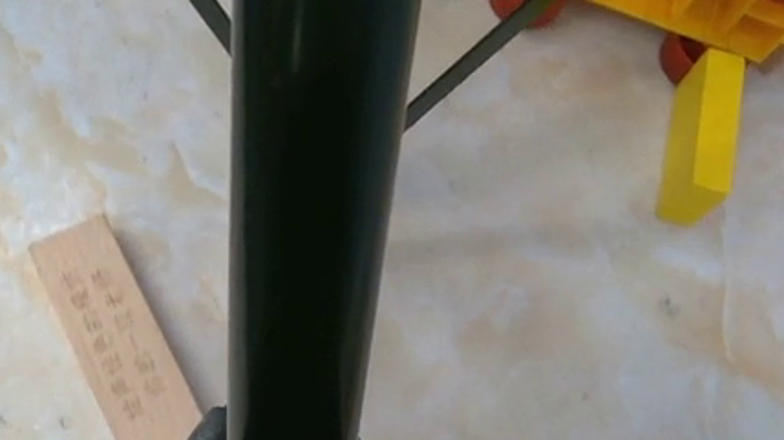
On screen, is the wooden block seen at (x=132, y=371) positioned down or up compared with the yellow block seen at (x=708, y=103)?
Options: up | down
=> down
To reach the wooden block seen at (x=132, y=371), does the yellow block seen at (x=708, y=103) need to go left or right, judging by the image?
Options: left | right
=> left
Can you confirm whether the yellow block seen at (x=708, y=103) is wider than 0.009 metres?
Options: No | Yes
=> Yes
